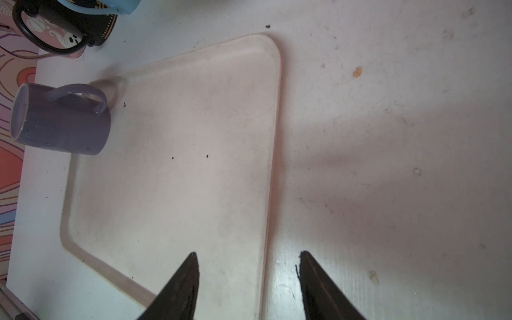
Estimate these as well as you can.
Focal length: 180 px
Based on this photo, does the end effector appear right of the tray seen at <171, 194>? Answer: Yes.
If we moved the mug seen at <59, 120> instead of the camera, which way sideways would it need to go to be horizontally centred in the photo? Answer: right
In image coordinates, must the tray seen at <171, 194> move up or down to reach the mug seen at <59, 120>? Answer: up
